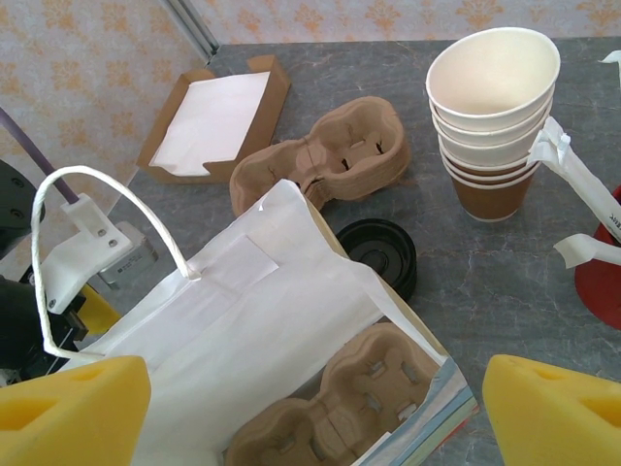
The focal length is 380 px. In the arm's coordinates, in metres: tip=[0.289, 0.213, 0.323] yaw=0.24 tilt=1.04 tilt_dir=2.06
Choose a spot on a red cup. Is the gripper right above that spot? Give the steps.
Red cup: pixel (602, 282)
Going straight down, the gripper lands at: (447, 430)
Gap right in the picture ~ 0.139 m
Gap up in the picture ~ 0.096 m
Picture right, in the arm's axes = (cos(yaw), sin(yaw)) = (cos(0.24), sin(0.24)) = (0.971, 0.238)
Picture up, in the arm's axes = (-sin(yaw), cos(yaw)) = (-0.238, 0.971)
Move = gap right * picture right + gap up * picture up = 0.139 * (0.971, 0.238) + 0.096 * (-0.238, 0.971) = (0.112, 0.126) m
Target = tip + move = (0.289, 0.213) + (0.112, 0.126) = (0.401, 0.339) m
Length of the move = sqrt(0.112**2 + 0.126**2) = 0.169 m
Lined up (within 0.02 m)? 0.169 >= 0.02, so no
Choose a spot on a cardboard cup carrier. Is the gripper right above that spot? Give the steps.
Cardboard cup carrier: pixel (349, 409)
Going straight down, the gripper lands at: (447, 430)
Gap right in the picture ~ -0.075 m
Gap up in the picture ~ 0.016 m
Picture right, in the arm's axes = (cos(yaw), sin(yaw)) = (cos(0.24), sin(0.24)) = (0.971, 0.238)
Picture up, in the arm's axes = (-sin(yaw), cos(yaw)) = (-0.238, 0.971)
Move = gap right * picture right + gap up * picture up = -0.075 * (0.971, 0.238) + 0.016 * (-0.238, 0.971) = (-0.077, -0.002) m
Target = tip + move = (0.289, 0.213) + (-0.077, -0.002) = (0.212, 0.211) m
Length of the move = sqrt((-0.077)**2 + (-0.002)**2) = 0.077 m
Lined up (within 0.02 m)? 0.077 >= 0.02, so no
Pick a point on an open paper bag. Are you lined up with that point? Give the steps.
Open paper bag: pixel (244, 331)
Going straight down, the gripper lands at: (447, 430)
Gap right in the picture ~ -0.104 m
Gap up in the picture ~ 0.054 m
Picture right, in the arm's axes = (cos(yaw), sin(yaw)) = (cos(0.24), sin(0.24)) = (0.971, 0.238)
Picture up, in the arm's axes = (-sin(yaw), cos(yaw)) = (-0.238, 0.971)
Move = gap right * picture right + gap up * picture up = -0.104 * (0.971, 0.238) + 0.054 * (-0.238, 0.971) = (-0.114, 0.028) m
Target = tip + move = (0.289, 0.213) + (-0.114, 0.028) = (0.175, 0.241) m
Length of the move = sqrt((-0.114)**2 + 0.028**2) = 0.117 m
Lined up (within 0.02 m)? 0.117 >= 0.02, so no
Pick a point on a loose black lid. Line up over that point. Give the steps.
Loose black lid: pixel (380, 254)
Going straight down, the gripper lands at: (447, 430)
Gap right in the picture ~ -0.035 m
Gap up in the picture ~ 0.163 m
Picture right, in the arm's axes = (cos(yaw), sin(yaw)) = (cos(0.24), sin(0.24)) = (0.971, 0.238)
Picture up, in the arm's axes = (-sin(yaw), cos(yaw)) = (-0.238, 0.971)
Move = gap right * picture right + gap up * picture up = -0.035 * (0.971, 0.238) + 0.163 * (-0.238, 0.971) = (-0.073, 0.150) m
Target = tip + move = (0.289, 0.213) + (-0.073, 0.150) = (0.216, 0.363) m
Length of the move = sqrt((-0.073)**2 + 0.150**2) = 0.167 m
Already lined up (within 0.02 m)? 0.167 >= 0.02, so no
